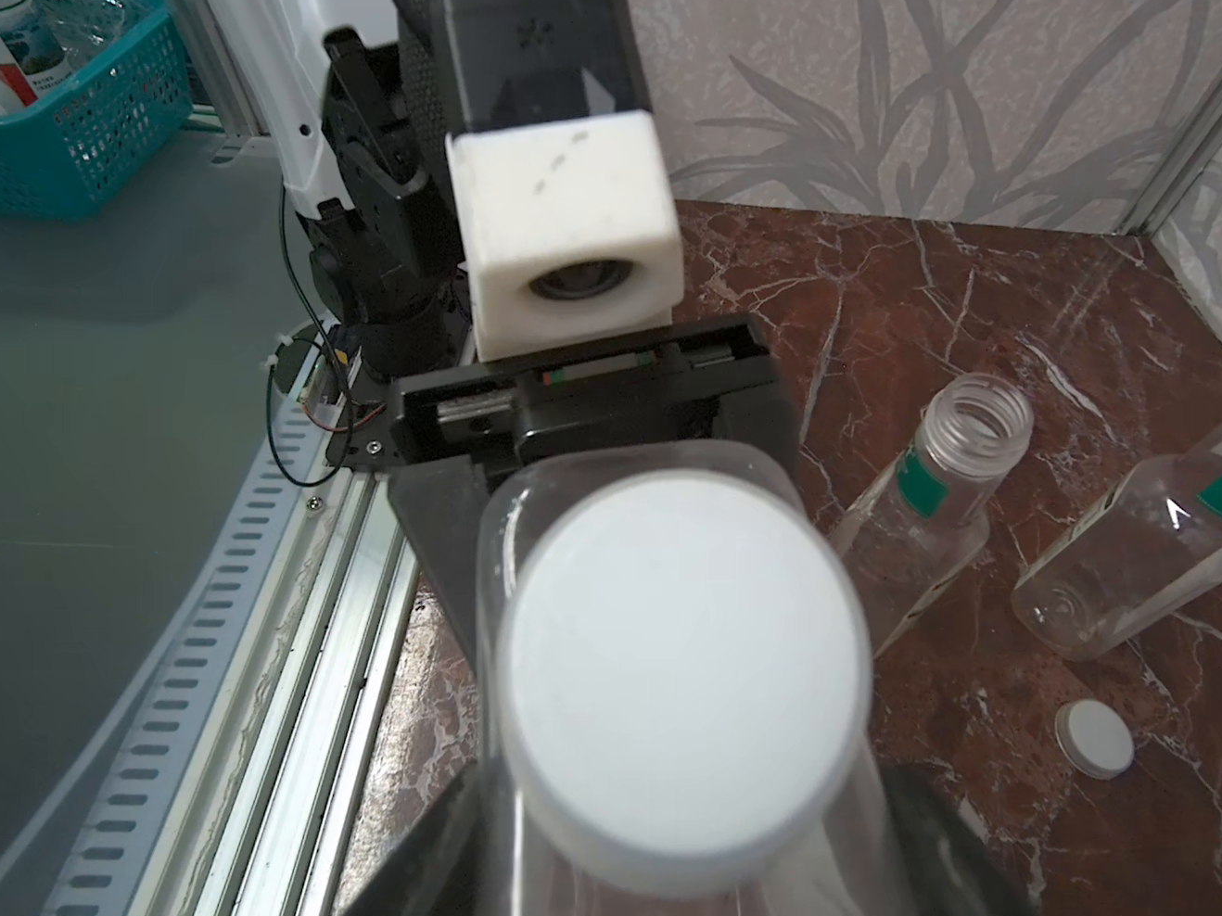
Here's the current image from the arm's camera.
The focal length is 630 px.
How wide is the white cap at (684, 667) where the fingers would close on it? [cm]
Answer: 3.9 centimetres
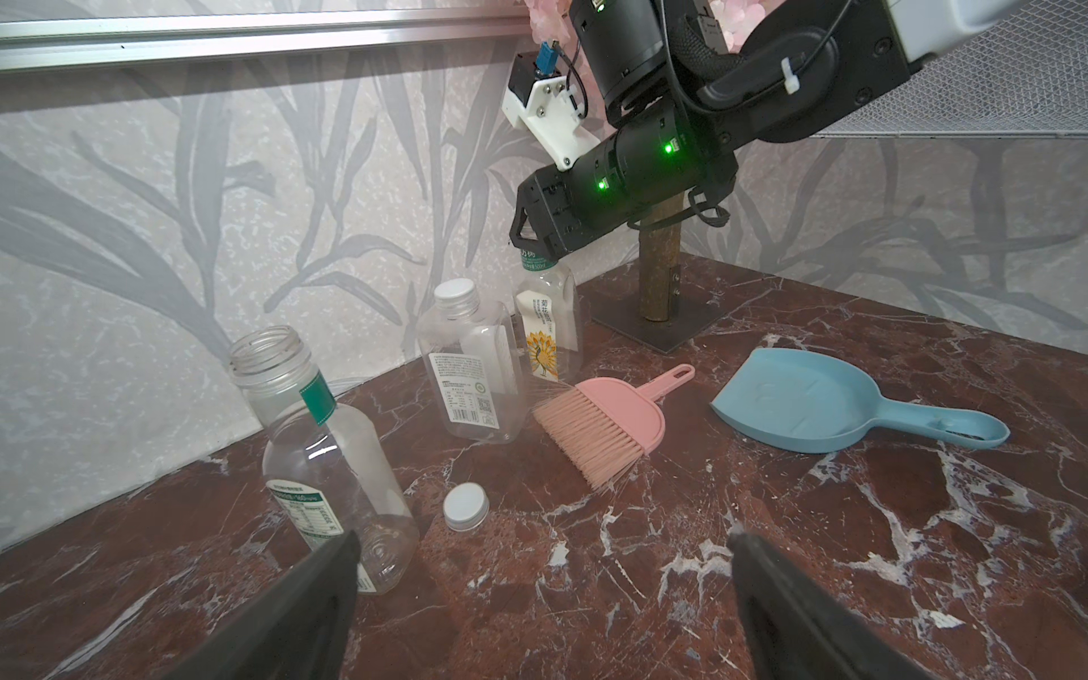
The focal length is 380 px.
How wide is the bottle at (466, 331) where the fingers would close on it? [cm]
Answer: 8.9 centimetres
